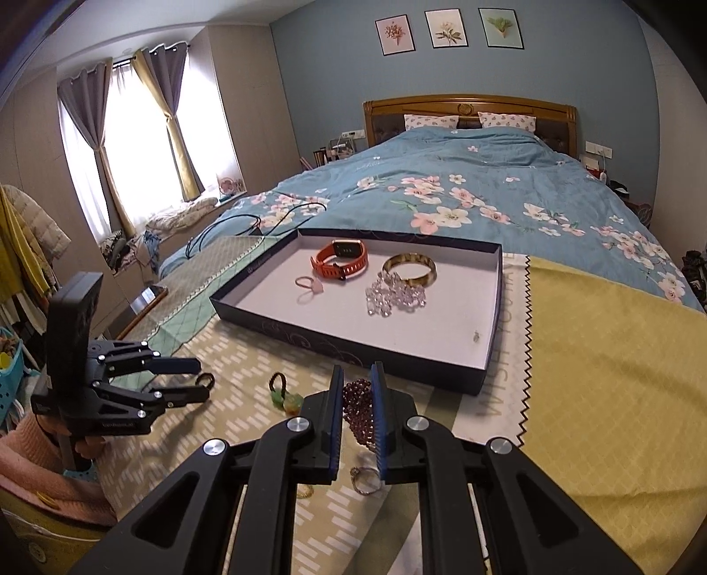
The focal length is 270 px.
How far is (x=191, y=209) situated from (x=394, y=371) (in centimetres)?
236.3

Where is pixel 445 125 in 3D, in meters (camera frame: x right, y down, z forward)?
(0.669, -1.339, 1.611)

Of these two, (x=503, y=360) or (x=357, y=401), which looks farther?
(x=503, y=360)

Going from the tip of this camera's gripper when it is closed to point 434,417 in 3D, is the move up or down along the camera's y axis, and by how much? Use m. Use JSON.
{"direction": "down", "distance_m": 0.041}

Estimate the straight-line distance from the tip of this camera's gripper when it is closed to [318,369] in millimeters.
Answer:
104

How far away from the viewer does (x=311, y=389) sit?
210mm

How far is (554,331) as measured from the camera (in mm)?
202

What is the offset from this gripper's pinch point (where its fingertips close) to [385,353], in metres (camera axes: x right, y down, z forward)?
(0.021, -0.003, 0.061)

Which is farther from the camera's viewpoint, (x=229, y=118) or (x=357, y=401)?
(x=229, y=118)

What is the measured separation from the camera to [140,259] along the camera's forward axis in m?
1.565

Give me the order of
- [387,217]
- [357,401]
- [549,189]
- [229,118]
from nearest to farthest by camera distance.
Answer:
[357,401] → [387,217] → [549,189] → [229,118]

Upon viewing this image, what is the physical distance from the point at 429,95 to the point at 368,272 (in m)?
2.208

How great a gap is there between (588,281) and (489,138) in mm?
1694

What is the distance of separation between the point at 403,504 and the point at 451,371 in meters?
0.093

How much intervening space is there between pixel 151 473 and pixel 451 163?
4.093 feet

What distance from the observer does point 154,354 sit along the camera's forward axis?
0.214 m

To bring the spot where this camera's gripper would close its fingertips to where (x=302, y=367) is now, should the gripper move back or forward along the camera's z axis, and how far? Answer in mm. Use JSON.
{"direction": "forward", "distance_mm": 101}

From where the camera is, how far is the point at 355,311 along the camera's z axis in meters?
0.275

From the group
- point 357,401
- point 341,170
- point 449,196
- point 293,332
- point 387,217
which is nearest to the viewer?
point 357,401

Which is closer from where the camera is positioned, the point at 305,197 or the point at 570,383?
the point at 570,383

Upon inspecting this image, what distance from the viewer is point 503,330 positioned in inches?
8.66

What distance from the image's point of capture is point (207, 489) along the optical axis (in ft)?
0.158

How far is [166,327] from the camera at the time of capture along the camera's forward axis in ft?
1.021

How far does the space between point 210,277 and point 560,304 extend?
0.489 metres

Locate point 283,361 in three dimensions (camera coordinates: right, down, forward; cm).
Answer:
(-6.6, 5.0, 24.0)

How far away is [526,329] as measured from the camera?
213mm

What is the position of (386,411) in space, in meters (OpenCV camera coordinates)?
(0.011, 0.035, 0.086)
